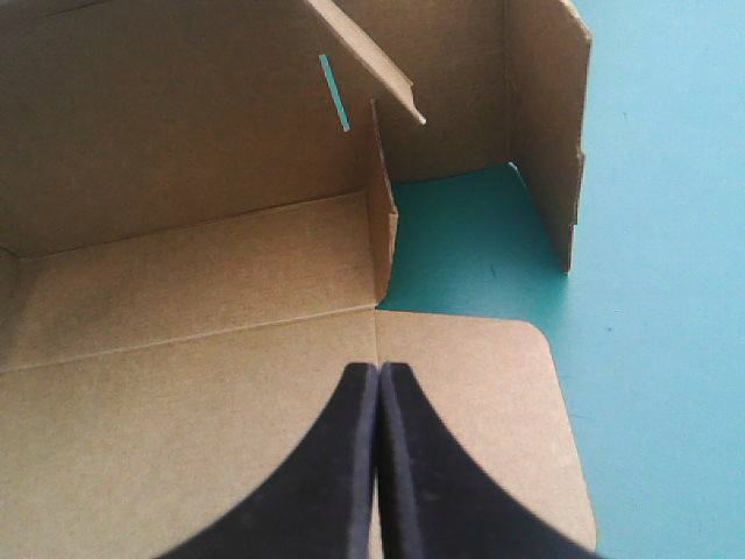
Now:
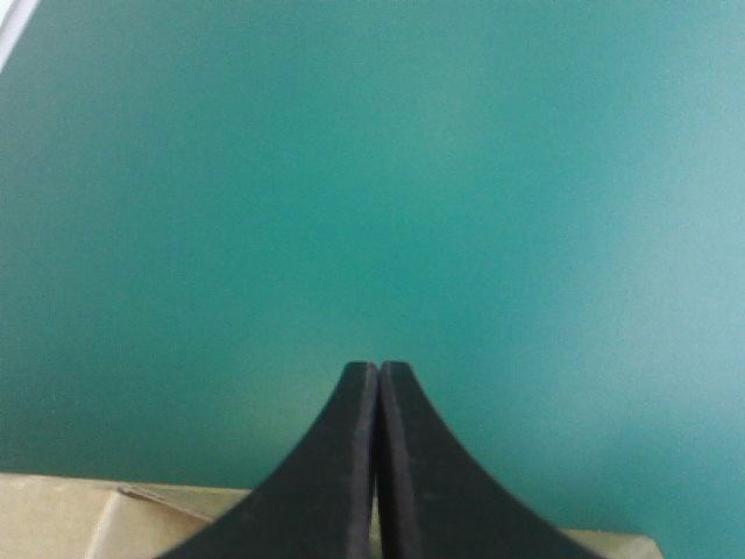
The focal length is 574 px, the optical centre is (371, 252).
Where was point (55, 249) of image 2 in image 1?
out of view
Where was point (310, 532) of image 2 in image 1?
on the gripper
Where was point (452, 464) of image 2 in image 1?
on the gripper
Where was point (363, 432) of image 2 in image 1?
on the gripper
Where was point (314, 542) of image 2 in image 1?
on the gripper
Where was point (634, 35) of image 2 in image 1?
out of view
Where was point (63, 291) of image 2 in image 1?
out of view
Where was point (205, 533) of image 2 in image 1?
on the gripper
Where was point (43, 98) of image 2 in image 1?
out of view
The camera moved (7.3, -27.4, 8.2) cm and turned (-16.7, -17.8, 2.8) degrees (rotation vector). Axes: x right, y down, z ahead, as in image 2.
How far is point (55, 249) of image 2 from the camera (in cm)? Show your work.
Same point in image 1: out of view, so can't triangulate
Estimated depth ≈ 51.4 cm
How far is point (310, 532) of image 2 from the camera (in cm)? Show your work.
Same point in image 1: it moves with the camera, so can't triangulate
Estimated depth ≈ 6.4 cm
